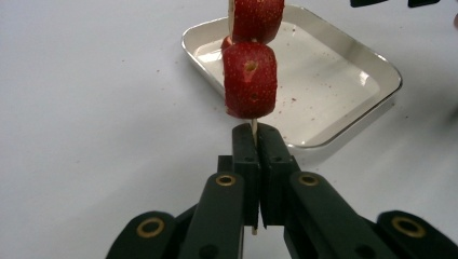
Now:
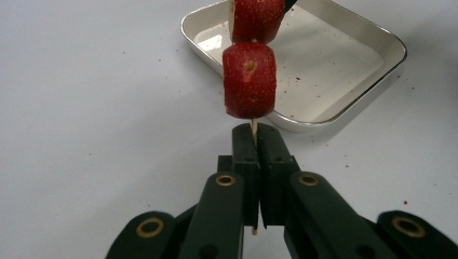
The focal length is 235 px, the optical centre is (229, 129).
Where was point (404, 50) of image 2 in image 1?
[399, 79]
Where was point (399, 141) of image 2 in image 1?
[389, 170]
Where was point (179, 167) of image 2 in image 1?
[167, 182]
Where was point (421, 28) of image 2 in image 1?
[418, 58]
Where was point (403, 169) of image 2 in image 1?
[392, 199]
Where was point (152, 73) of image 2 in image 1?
[149, 84]
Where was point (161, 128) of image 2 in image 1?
[152, 140]
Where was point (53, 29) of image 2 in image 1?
[55, 32]
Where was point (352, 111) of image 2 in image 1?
[345, 136]
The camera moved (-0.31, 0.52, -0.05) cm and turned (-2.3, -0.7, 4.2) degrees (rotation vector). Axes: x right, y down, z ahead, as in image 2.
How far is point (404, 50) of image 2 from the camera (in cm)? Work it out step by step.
Match in image 1: (399, 79)
Lens distortion: small
With the camera's turn undone = (399, 79) rotated by (2.3, 0.7, -4.2) degrees = (401, 56)
Parallax in y = 56 − 50 = 6 px, too small to triangulate
Depth ≈ 19.2 cm
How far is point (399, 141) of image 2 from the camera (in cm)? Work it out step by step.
Match in image 1: (389, 170)
Lens distortion: small
With the camera's turn undone = (389, 170) rotated by (2.3, 0.7, -4.2) degrees = (395, 149)
Parallax in y = 149 − 141 = 8 px, too small to triangulate
Depth ≈ 16.2 cm
